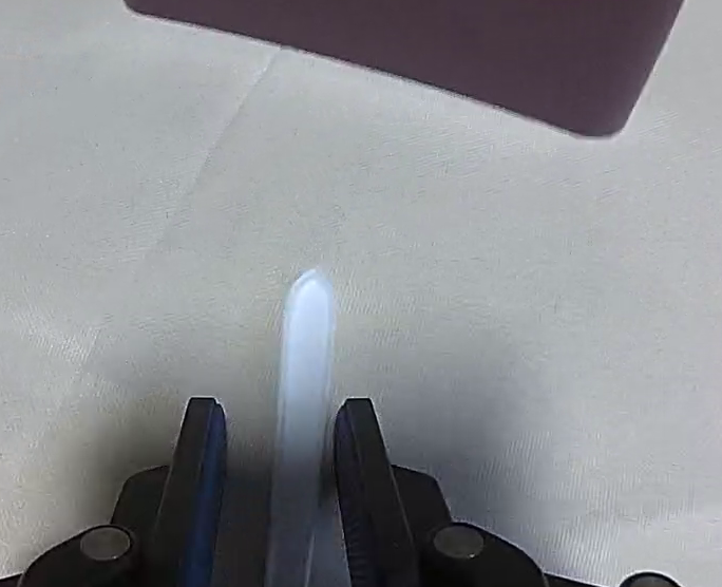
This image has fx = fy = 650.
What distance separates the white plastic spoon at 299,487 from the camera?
~0.122 m.
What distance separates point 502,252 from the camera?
~0.157 m.
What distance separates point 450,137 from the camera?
~0.177 m.
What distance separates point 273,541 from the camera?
~0.116 m.
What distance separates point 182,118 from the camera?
~0.174 m.
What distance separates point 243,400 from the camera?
~0.131 m.
